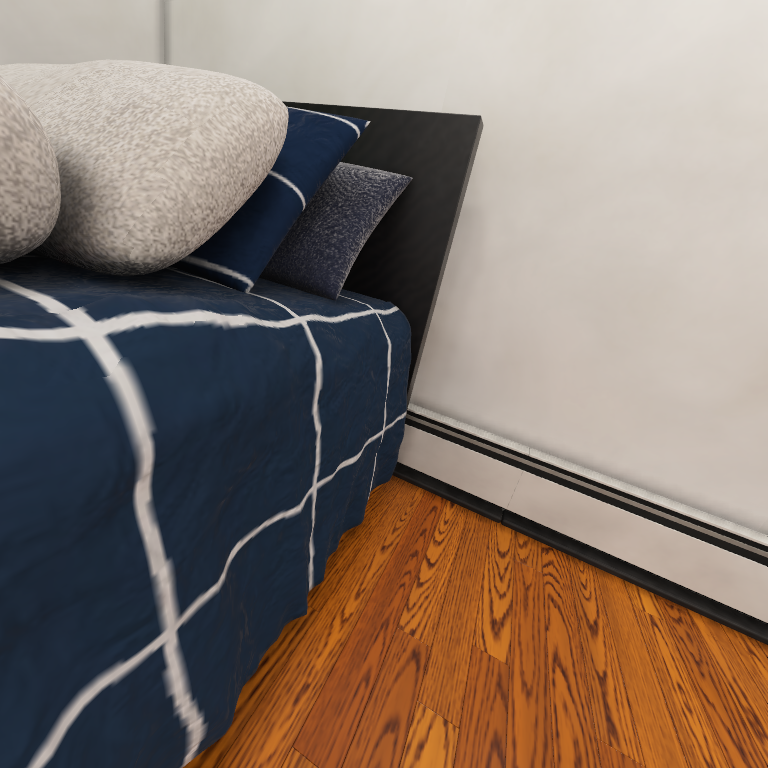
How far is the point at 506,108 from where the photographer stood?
0.788 meters

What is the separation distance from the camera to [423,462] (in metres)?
1.037

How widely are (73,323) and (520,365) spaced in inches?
35.83

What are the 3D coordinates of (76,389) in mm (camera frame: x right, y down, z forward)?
(-215, 4, 227)

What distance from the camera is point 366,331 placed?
668mm

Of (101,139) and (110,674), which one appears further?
(101,139)

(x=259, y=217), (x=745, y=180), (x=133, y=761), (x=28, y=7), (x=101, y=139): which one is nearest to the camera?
(x=133, y=761)

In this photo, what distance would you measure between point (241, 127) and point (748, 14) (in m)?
0.962

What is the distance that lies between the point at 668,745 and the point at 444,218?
1.098m

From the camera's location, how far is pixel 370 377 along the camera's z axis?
2.244ft

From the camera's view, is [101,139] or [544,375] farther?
[544,375]

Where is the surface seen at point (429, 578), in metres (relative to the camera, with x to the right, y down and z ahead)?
(0.106, 0.452, 0.755)

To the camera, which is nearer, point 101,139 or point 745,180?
point 101,139

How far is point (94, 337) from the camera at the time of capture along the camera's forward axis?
0.252m

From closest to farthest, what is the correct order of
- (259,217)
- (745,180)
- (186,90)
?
(186,90) < (259,217) < (745,180)

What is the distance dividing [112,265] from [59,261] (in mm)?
134

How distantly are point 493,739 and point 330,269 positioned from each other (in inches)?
33.55

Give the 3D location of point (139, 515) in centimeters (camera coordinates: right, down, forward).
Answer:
(-20.8, 11.2, 27.7)

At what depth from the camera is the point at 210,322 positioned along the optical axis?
337mm

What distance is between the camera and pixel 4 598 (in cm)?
20.4

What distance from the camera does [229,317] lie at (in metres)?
0.374

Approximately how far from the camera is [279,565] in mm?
518

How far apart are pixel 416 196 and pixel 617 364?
0.658 m
